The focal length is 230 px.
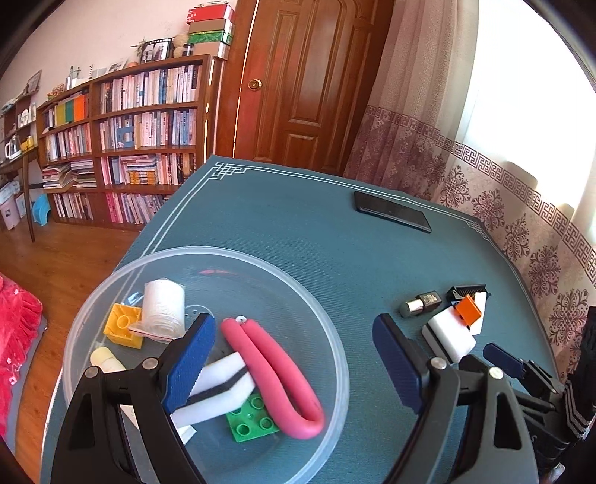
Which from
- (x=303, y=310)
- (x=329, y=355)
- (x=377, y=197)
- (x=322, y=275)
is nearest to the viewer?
(x=329, y=355)

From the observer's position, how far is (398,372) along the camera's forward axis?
77 mm

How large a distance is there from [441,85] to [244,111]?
979mm

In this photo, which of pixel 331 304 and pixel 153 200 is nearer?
pixel 331 304

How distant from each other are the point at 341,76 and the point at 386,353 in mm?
1325

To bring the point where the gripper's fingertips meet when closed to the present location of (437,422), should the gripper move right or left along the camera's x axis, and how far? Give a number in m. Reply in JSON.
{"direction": "right", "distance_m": 0.041}

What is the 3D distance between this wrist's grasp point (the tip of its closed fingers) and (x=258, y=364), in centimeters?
4.7

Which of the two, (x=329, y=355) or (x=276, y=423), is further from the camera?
(x=329, y=355)

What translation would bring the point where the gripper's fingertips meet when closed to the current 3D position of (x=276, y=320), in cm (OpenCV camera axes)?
(-1.5, 2.5, 6.8)

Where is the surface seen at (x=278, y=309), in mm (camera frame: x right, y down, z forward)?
(-14, 50, 199)

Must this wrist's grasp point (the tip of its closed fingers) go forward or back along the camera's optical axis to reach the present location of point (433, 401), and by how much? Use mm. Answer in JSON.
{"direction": "back", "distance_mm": 81}

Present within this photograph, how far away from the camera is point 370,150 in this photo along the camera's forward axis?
826mm

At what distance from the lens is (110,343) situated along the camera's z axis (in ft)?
0.452

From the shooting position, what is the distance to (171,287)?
0.538ft

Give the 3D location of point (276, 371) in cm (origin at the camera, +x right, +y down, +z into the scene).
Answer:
(-1.2, 8.2, 14.5)

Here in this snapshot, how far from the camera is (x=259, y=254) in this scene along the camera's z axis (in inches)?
10.38

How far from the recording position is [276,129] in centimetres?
112.3

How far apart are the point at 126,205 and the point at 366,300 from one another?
158.2 cm

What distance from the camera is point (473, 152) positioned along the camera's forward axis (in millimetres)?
443

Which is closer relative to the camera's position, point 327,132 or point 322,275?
point 322,275

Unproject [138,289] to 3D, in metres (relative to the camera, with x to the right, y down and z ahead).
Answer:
(-0.143, 0.033, 0.175)

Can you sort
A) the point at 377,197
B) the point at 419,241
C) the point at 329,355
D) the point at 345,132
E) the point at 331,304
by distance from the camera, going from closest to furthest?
1. the point at 329,355
2. the point at 331,304
3. the point at 419,241
4. the point at 377,197
5. the point at 345,132

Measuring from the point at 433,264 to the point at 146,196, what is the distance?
148.6 cm

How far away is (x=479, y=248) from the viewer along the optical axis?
395 millimetres

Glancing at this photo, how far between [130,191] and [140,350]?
1404mm

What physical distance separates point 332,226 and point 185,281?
0.730 feet

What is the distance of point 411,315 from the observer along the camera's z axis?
22.3 cm
